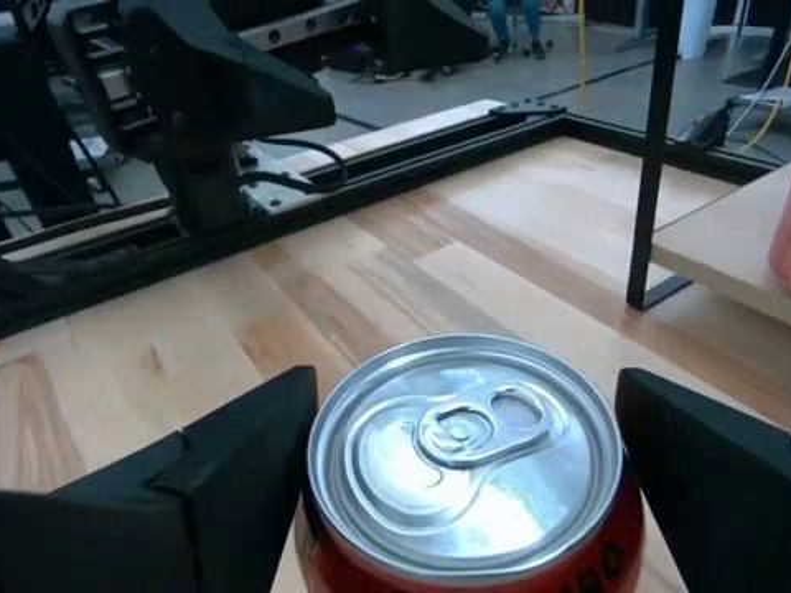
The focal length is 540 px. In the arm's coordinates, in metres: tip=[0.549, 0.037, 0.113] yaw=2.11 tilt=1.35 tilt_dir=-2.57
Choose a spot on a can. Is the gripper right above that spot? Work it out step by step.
Can: pixel (473, 494)
Going straight down, the gripper lands at: (471, 390)
Error right in the image ≈ -0.001 m
Error up in the image ≈ -0.029 m
Image right, in the arm's axes = (cos(yaw), sin(yaw)) = (cos(2.11), sin(2.11)) = (-0.513, 0.858)
Image up, in the arm's axes = (-sin(yaw), cos(yaw)) = (-0.858, -0.513)
Move = error right · image right + error up · image up = -0.001 · (-0.513, 0.858) + (-0.029) · (-0.858, -0.513) = (0.025, 0.014) m
Goal = tip + move = (0.549, 0.037) + (0.025, 0.014) = (0.574, 0.051) m
Distance to move = √(0.025² + 0.014²) = 0.029 m
Lined up (within 0.02 m)? 0.029 ≥ 0.02, so no
